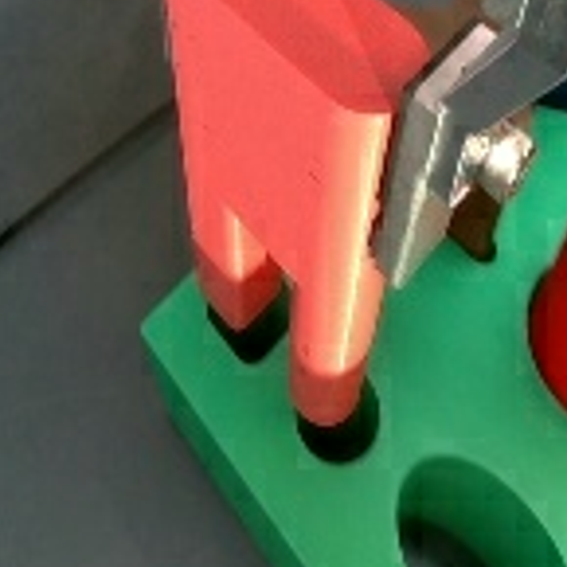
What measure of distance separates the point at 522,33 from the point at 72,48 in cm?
24.4

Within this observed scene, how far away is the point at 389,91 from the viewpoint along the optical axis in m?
0.11

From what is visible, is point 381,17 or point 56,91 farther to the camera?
point 56,91

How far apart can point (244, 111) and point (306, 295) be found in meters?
0.04

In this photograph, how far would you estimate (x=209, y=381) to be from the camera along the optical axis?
0.659 feet

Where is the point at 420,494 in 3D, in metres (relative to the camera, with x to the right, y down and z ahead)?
(0.046, 0.053, 0.211)

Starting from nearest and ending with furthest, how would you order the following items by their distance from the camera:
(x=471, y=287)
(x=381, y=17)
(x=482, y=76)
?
(x=482, y=76) → (x=381, y=17) → (x=471, y=287)

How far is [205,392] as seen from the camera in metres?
0.20

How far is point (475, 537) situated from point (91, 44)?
23.4 cm

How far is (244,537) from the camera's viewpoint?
229 mm

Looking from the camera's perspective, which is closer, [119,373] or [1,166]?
[119,373]

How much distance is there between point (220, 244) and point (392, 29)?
0.252 ft

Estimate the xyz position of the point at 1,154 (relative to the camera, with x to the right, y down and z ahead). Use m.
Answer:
(-0.132, -0.045, 0.279)

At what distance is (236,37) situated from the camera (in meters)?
0.13

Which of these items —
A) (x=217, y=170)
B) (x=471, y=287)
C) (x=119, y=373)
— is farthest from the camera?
(x=119, y=373)

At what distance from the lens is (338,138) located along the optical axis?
0.381ft

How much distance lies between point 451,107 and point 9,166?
0.24m

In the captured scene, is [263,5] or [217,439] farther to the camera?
[217,439]

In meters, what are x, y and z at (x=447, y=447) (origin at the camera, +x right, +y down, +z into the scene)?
(0.050, 0.037, 0.190)

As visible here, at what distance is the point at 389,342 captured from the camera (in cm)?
20.5

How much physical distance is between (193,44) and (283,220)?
0.04 m

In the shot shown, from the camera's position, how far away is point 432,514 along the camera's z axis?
0.22 metres

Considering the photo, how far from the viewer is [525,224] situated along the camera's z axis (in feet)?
0.73
